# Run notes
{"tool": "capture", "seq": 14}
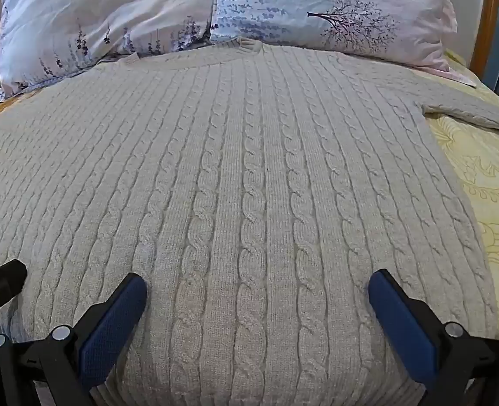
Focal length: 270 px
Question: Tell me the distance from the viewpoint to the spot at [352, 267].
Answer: 116 mm

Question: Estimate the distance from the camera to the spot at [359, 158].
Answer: 169 mm

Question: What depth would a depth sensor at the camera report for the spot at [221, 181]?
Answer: 157 mm

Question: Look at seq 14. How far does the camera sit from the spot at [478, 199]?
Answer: 150 mm

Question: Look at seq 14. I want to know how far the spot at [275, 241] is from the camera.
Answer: 128 mm

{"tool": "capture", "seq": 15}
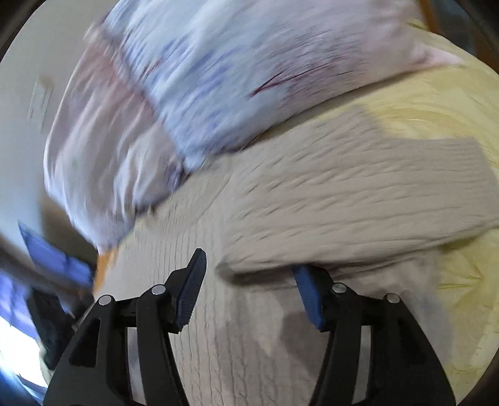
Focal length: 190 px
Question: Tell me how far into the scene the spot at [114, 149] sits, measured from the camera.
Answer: 279 mm

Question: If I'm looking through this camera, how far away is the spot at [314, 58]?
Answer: 145 mm

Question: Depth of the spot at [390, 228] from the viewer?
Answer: 82 mm

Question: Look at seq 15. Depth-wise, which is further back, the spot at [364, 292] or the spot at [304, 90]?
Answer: the spot at [304, 90]

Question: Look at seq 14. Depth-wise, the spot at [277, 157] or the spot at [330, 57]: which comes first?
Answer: the spot at [277, 157]

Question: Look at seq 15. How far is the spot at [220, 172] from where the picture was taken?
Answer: 232 mm

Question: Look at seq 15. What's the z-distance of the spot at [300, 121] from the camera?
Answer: 202 mm

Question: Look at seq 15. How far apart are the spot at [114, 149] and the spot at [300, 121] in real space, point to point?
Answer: 314 mm

